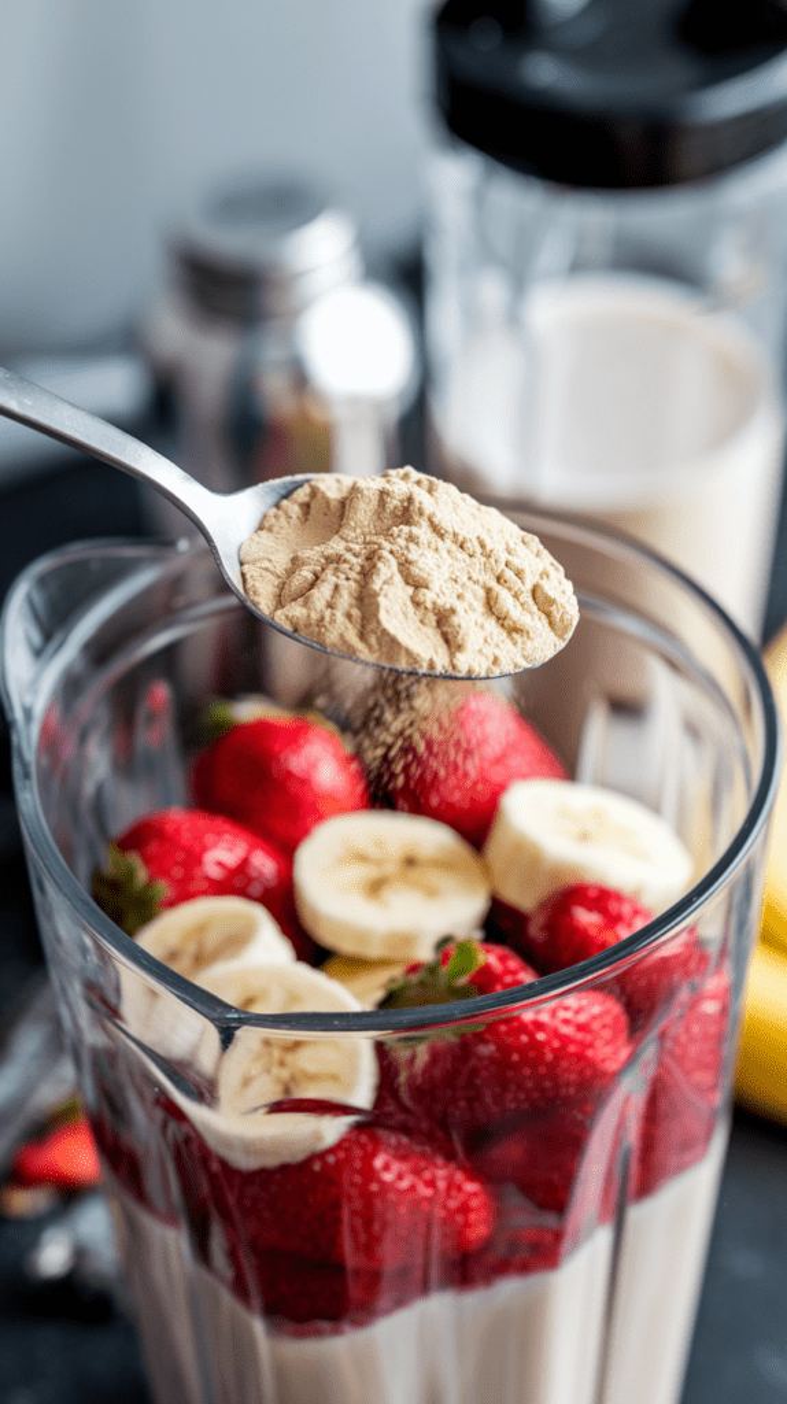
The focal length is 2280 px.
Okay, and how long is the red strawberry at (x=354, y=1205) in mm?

46

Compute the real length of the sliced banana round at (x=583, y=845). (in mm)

34

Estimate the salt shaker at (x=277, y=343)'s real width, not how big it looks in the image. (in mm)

64

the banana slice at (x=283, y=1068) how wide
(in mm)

31

